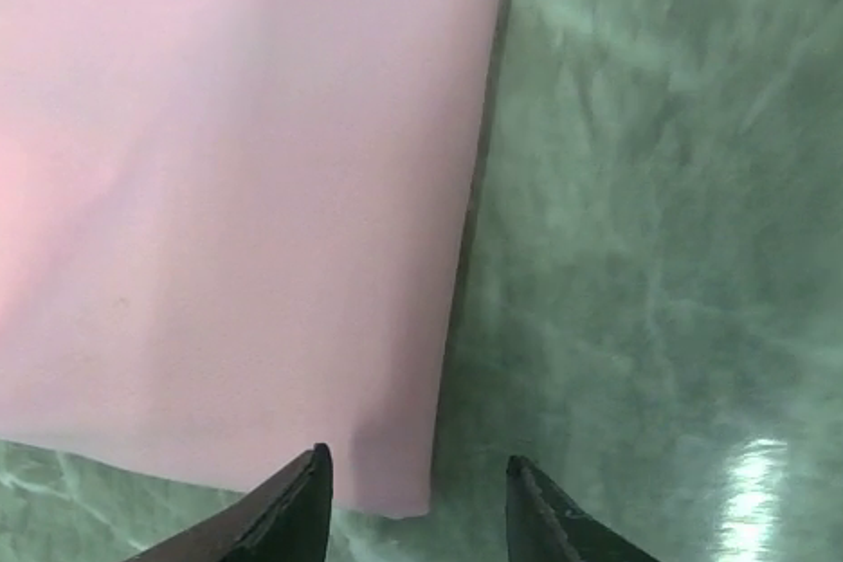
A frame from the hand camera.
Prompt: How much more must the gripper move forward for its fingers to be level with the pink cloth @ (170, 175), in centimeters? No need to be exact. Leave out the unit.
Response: 8

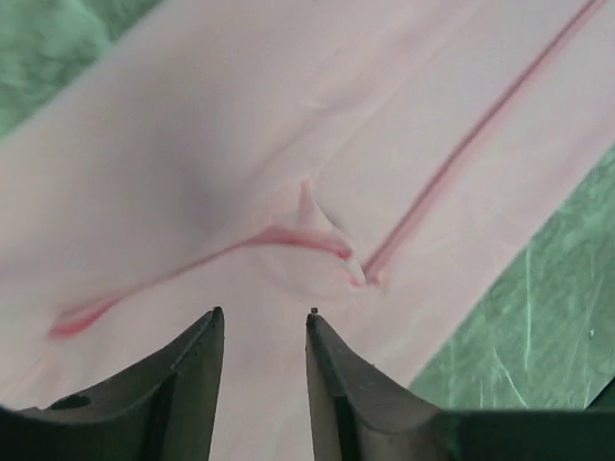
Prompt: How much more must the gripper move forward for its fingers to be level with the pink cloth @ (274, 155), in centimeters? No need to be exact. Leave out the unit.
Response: 10

